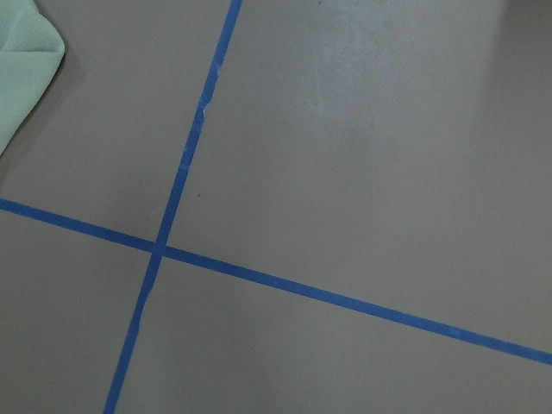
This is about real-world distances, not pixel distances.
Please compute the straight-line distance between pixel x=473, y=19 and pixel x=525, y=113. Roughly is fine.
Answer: I'd say 103 mm.
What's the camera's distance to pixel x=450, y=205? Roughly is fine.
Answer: About 369 mm.
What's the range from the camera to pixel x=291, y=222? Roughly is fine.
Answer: Pixel x=291, y=222 sits about 365 mm away.
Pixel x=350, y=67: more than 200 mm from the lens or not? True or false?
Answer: True.
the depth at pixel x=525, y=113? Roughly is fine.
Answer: I'd estimate 376 mm.
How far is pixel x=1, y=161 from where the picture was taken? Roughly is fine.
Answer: It's roughly 362 mm from the lens.
